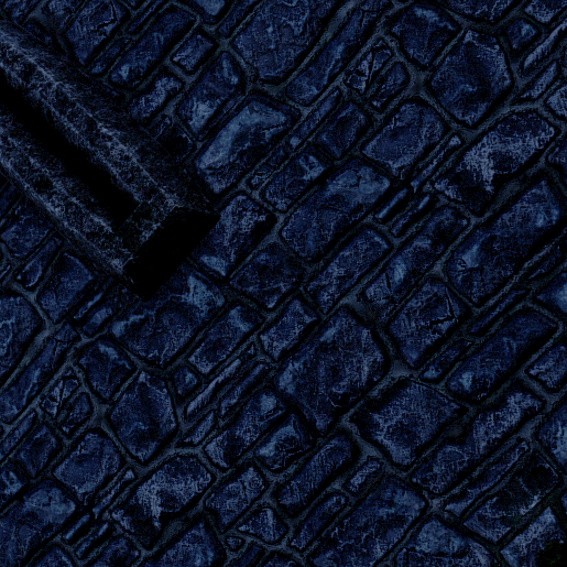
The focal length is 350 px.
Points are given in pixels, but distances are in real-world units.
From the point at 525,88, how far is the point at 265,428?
121 inches

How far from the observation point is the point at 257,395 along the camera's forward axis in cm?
265

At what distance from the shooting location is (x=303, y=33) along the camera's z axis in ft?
8.96

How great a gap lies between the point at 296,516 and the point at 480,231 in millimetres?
2453

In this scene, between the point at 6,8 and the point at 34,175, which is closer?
the point at 34,175

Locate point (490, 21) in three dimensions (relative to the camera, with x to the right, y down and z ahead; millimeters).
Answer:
(1487, -1872, 2468)

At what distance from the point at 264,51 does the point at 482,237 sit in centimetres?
216

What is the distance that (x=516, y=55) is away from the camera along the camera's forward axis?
95.3 inches

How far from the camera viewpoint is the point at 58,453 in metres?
2.94

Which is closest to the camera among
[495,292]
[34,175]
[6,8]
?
[495,292]

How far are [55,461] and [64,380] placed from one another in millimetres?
657

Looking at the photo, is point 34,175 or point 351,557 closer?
point 351,557

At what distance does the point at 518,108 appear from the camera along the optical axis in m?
2.40

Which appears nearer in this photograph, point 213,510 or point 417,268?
point 417,268

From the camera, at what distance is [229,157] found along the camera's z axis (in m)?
2.79

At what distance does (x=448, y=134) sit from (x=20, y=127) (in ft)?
10.8

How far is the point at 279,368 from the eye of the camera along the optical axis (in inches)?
104

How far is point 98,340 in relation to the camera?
292 cm

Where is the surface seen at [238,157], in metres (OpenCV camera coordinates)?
(-0.34, -0.97, 2.78)

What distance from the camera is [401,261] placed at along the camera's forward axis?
2.50 meters

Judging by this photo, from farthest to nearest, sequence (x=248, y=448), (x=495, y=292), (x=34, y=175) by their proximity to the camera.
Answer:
(x=34, y=175), (x=248, y=448), (x=495, y=292)

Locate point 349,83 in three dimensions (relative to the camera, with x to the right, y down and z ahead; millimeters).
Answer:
(503, -1494, 2641)

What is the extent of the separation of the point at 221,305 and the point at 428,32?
2.53 m
